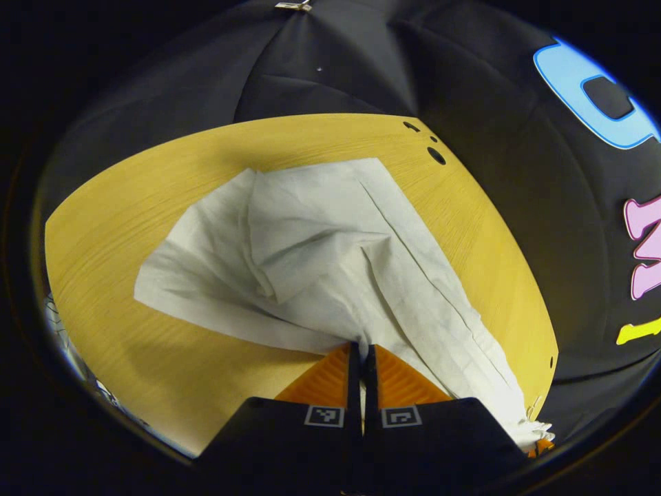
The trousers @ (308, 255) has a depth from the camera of 147 millimeters.
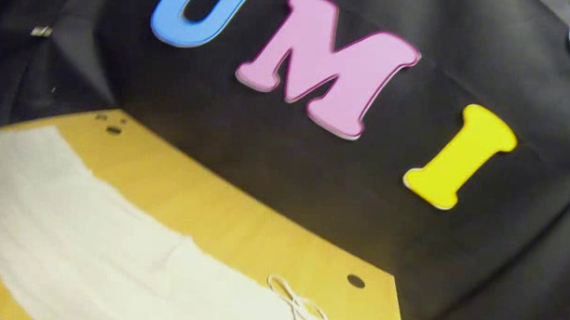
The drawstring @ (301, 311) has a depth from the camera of 496 millimeters.
